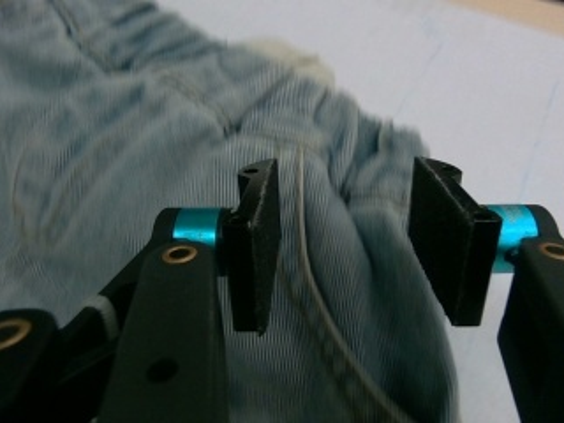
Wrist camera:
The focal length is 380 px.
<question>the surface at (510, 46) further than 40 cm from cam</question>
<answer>no</answer>
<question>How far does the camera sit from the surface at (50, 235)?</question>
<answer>Around 15.8 cm.</answer>
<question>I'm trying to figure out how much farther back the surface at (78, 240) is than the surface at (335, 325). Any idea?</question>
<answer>3.7 cm farther.</answer>
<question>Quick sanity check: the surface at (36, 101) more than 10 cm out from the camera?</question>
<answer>yes</answer>
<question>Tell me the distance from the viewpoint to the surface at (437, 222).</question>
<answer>I'd say 9.4 cm.</answer>
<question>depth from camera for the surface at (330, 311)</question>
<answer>Roughly 11.6 cm.</answer>
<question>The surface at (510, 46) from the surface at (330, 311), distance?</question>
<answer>It comes to 21.8 cm.</answer>
